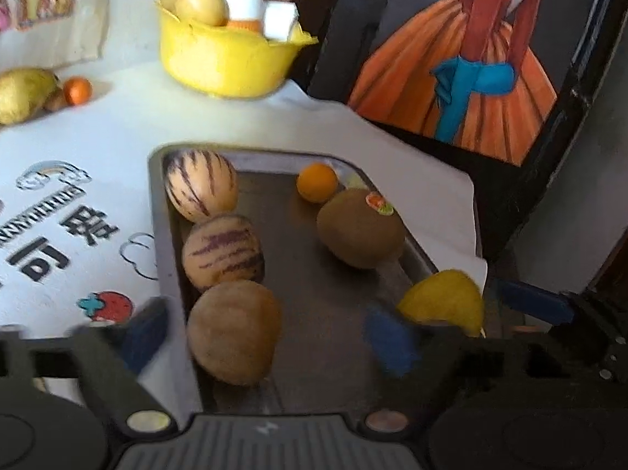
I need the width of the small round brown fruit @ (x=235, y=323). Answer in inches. Close to 1.6 inches.
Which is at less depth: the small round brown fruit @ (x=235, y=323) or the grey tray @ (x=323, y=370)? The small round brown fruit is closer to the camera.
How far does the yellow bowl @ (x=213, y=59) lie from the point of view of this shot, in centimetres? Somewhere near 43.8 centimetres.
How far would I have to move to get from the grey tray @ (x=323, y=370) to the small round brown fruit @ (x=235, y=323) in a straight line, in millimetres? 73 millimetres
